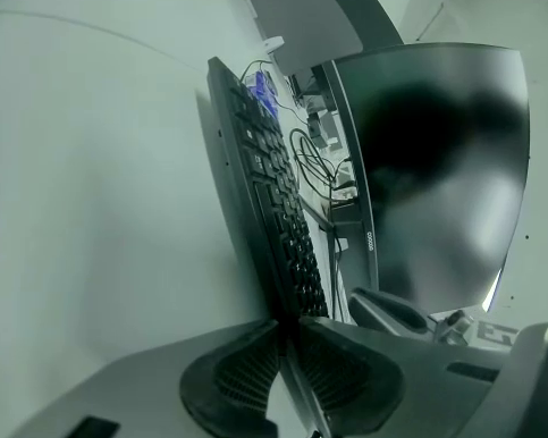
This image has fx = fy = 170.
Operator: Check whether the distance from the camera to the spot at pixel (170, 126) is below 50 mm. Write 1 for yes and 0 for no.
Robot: 0
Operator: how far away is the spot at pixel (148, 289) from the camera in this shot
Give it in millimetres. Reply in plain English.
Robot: The depth of the spot at pixel (148, 289) is 59 mm.
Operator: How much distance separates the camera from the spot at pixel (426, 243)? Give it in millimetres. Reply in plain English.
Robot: Looking through the camera, the spot at pixel (426, 243) is about 264 mm away.
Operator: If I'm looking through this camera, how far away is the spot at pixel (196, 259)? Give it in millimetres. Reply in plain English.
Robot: Measured from the camera, the spot at pixel (196, 259) is 87 mm away.
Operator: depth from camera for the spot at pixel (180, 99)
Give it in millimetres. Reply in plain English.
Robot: In this image, the depth of the spot at pixel (180, 99) is roughly 98 mm.
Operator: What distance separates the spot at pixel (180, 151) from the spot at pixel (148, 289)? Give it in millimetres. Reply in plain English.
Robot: distance from the spot at pixel (180, 151) to the spot at pixel (148, 289) is roughly 76 mm
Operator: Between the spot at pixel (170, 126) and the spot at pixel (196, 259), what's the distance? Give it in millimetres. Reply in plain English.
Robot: In the real scene, the spot at pixel (170, 126) and the spot at pixel (196, 259) are separated by 78 mm, point to point.
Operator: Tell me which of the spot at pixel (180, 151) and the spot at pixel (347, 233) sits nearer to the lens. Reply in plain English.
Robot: When the spot at pixel (180, 151) and the spot at pixel (347, 233) are compared by distance to the camera, the closer is the spot at pixel (180, 151).
